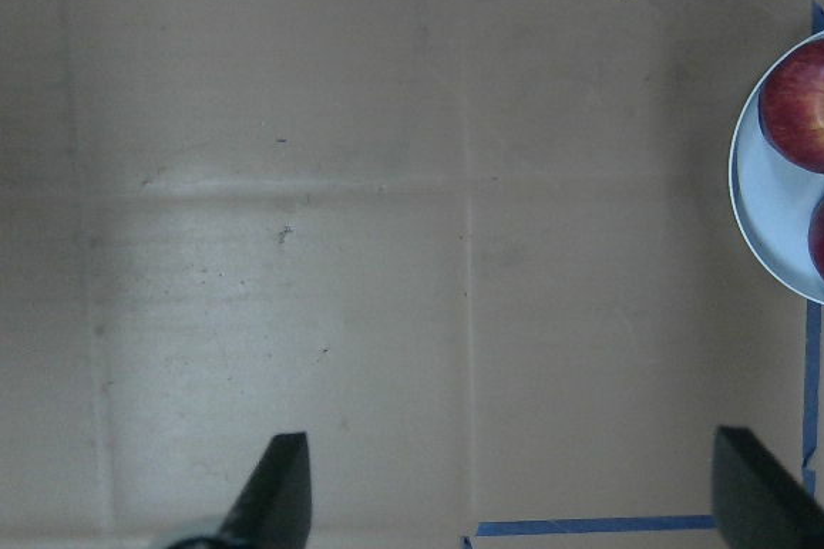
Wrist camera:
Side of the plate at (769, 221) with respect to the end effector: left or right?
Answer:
right
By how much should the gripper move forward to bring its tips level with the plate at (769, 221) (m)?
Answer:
0.267
